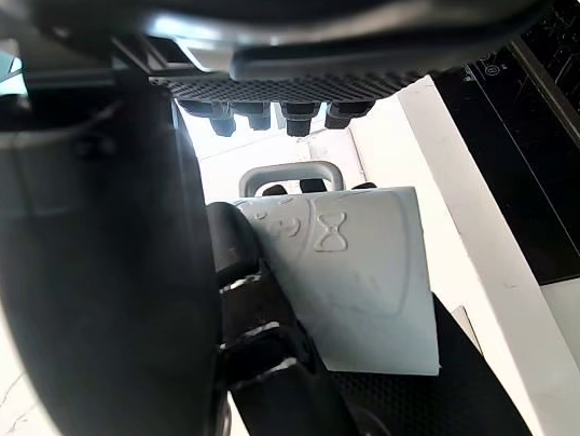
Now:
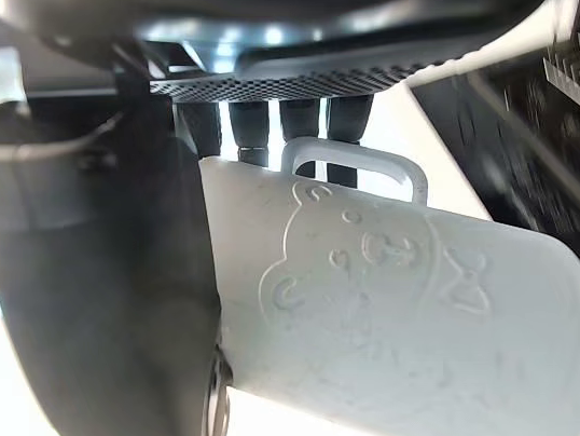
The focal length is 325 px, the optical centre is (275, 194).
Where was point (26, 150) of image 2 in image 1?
moved
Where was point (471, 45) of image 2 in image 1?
on the gripper
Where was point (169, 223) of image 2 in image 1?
on the gripper
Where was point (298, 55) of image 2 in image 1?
on the gripper
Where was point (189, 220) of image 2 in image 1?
on the gripper
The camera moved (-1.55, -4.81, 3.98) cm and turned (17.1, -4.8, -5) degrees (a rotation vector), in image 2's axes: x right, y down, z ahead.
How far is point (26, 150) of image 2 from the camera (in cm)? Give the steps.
Match in image 1: it moved, so can't triangulate
Depth ≈ 4.4 cm
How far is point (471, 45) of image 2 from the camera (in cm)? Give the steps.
Match in image 1: it moves with the camera, so can't triangulate
Depth ≈ 5.5 cm
